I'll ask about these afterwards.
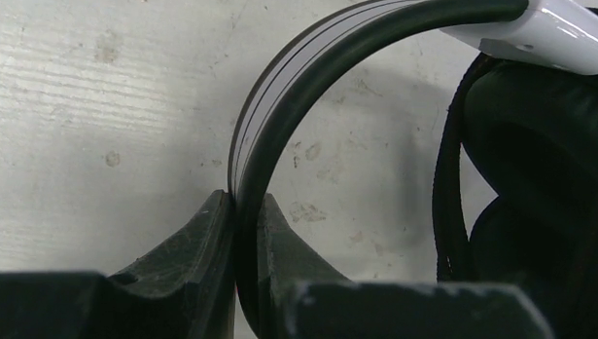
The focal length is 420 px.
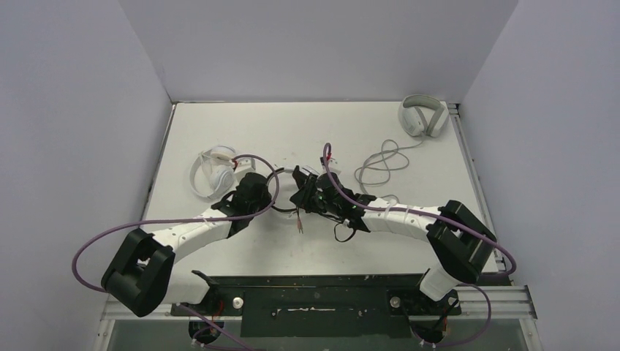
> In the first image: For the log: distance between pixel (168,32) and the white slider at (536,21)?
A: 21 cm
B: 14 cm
B
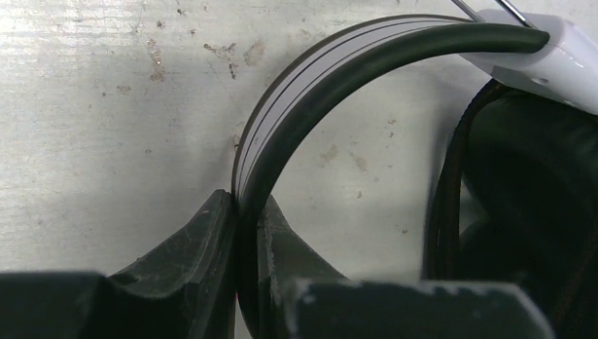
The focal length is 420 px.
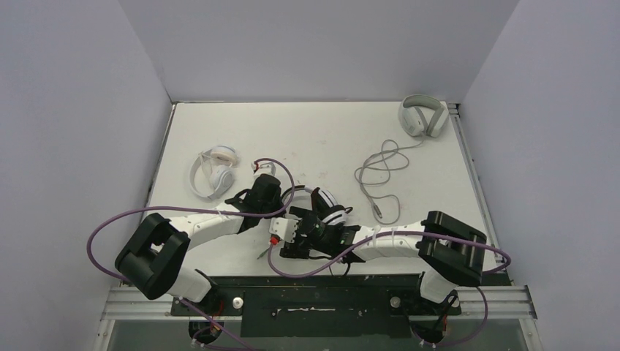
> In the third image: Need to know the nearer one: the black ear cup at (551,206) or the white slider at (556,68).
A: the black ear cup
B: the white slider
B
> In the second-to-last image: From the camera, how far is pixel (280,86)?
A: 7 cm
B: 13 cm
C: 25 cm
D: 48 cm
B
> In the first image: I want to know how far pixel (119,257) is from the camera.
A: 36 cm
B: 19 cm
B
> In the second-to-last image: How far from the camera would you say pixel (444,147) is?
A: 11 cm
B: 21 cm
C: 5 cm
B
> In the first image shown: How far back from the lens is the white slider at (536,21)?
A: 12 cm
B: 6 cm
A
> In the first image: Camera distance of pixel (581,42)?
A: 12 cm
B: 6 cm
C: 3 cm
A
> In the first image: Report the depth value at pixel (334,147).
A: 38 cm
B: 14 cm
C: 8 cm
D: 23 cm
D
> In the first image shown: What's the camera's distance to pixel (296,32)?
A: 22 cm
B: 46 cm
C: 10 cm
A
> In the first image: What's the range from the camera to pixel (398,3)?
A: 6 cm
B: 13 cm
B
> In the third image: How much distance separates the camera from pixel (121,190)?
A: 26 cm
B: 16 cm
B
